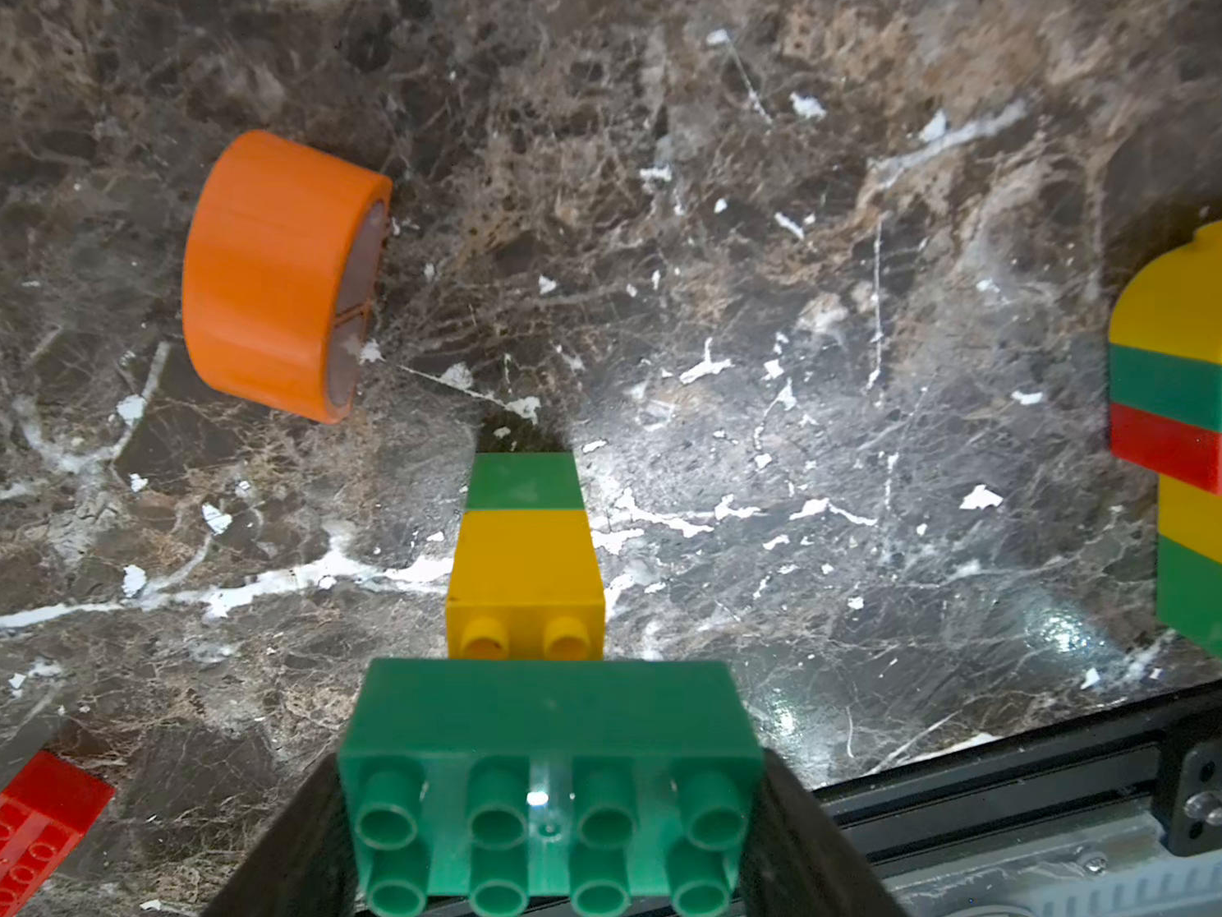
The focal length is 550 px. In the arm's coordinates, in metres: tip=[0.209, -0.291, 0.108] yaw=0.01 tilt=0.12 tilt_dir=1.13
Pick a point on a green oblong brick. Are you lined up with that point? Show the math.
Green oblong brick: pixel (514, 478)
Going straight down, the gripper lands at: (544, 783)
Gap right in the picture ≈ -0.005 m
Gap up in the picture ≈ 0.024 m
Picture right, in the arm's axes = (cos(yaw), sin(yaw)) = (cos(0.01), sin(0.01)) = (1.000, 0.010)
Picture up, in the arm's axes = (-sin(yaw), cos(yaw)) = (-0.010, 1.000)
Move = gap right * picture right + gap up * picture up = -0.005 * (1.000, 0.010) + 0.024 * (-0.010, 1.000) = (-0.005, 0.024) m
New position = tip + move = (0.209, -0.291) + (-0.005, 0.024) = (0.204, -0.267) m
Distance to move = sqrt((-0.005)^2 + 0.024^2) = 0.025 m
Lined up (within 0.02 m)? 0.025 >= 0.02, so no
